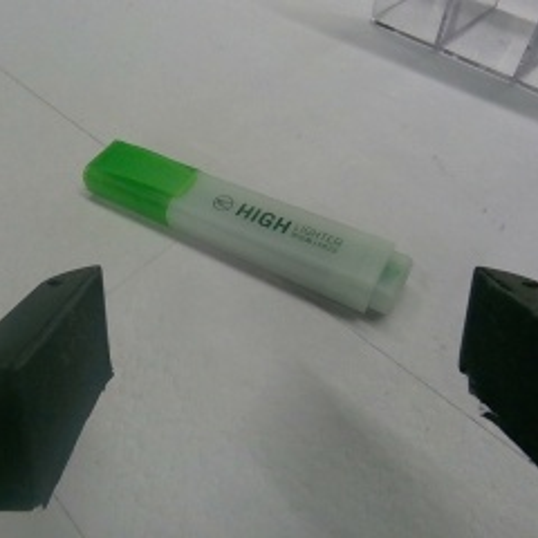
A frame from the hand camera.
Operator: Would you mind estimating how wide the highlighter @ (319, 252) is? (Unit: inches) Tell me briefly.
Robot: Measured across, the highlighter @ (319, 252) comes to 0.9in.
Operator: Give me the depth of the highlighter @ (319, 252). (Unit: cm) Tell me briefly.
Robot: The distance from the camera to the highlighter @ (319, 252) is 15.4cm.
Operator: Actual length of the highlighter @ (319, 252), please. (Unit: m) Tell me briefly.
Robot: A ruler laid along the highlighter @ (319, 252) would read about 0.119m.
